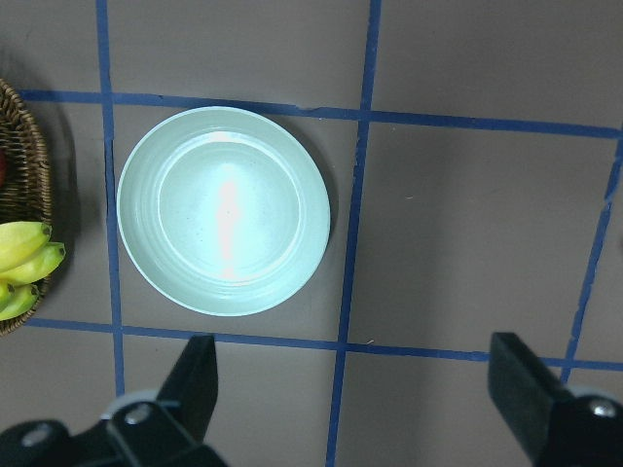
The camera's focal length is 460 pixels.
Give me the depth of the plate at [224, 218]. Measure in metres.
0.434 m

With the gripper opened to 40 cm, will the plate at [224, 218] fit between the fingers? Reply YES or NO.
YES

